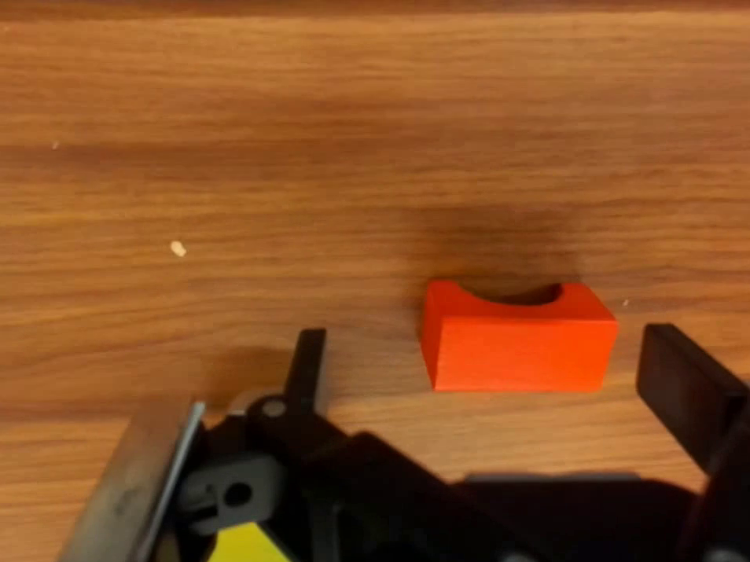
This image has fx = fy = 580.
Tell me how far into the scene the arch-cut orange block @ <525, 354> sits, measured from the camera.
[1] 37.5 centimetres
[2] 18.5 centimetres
2
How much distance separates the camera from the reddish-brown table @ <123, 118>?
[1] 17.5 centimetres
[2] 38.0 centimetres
1
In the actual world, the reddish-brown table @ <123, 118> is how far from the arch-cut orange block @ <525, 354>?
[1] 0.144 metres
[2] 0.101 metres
1
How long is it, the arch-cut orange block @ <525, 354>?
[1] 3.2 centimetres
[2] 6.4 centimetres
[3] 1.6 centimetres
2
